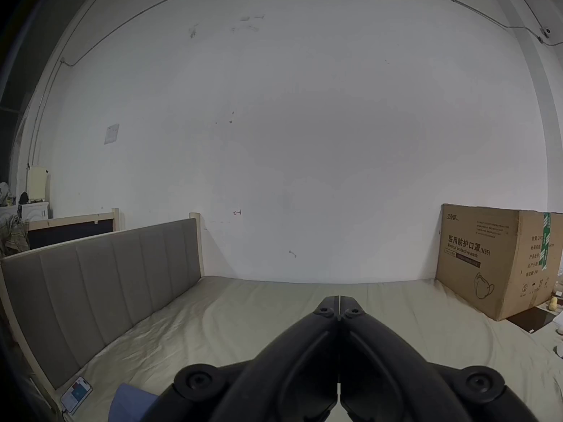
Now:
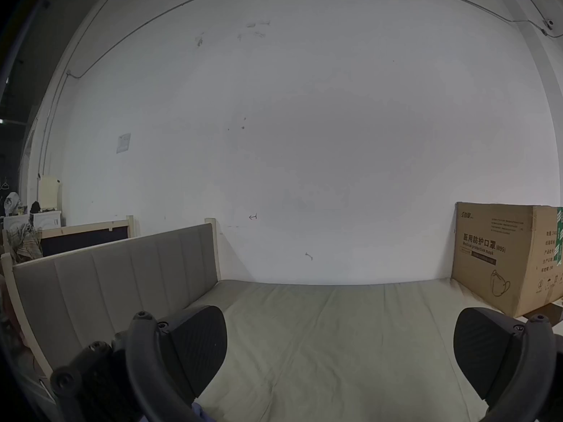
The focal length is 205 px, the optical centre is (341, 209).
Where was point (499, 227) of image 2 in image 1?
[484, 230]
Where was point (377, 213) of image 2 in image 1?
[362, 212]
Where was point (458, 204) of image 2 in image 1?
[444, 205]
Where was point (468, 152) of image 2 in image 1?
[456, 155]
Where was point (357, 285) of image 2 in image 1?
[341, 284]
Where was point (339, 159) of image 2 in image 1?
[325, 157]
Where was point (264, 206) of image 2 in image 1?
[249, 202]
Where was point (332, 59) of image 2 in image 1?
[324, 56]
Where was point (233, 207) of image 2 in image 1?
[217, 202]
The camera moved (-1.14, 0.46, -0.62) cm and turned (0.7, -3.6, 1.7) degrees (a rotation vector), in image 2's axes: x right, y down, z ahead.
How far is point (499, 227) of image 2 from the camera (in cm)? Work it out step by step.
In image 1: (484, 230)
Lens distortion: too large to triangulate
Depth by eye ≈ 79.5 cm
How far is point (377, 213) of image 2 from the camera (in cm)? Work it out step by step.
In image 1: (362, 212)
Lens distortion: small
Corrected for the turn = (362, 212) rotated by (-0.7, 3.6, -1.7) degrees = (375, 214)
Shift in x = 375 - 377 = -2 px, too small to triangulate
Depth by eye ≈ 117.6 cm
